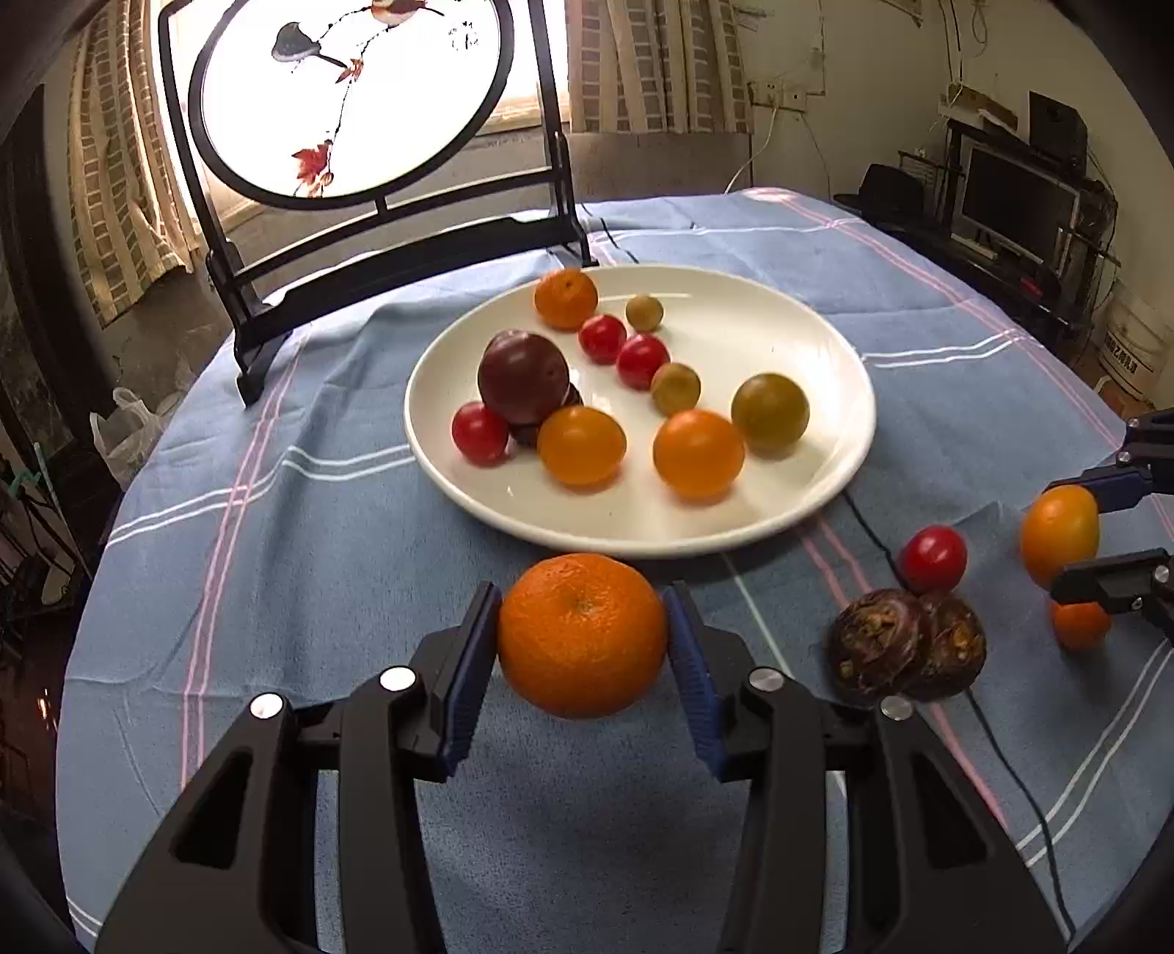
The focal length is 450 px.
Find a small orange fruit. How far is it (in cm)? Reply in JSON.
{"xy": [580, 624], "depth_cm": 10.0}
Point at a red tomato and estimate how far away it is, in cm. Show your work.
Pixel: (646, 352)
Edges: (624, 383), (657, 338)
Apparent size = √((657 − 624)² + (383 − 338)²) = 56 px
Actual size ≈ 3.2 cm
Distance = focal length × actual size ÷ apparent size = 450 × 3.2 ÷ 56 = 25.7 cm
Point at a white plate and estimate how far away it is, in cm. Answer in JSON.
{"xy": [727, 326], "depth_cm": 29.1}
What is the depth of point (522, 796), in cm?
12.3
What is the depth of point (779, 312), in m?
0.270
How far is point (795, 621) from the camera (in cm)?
15.7
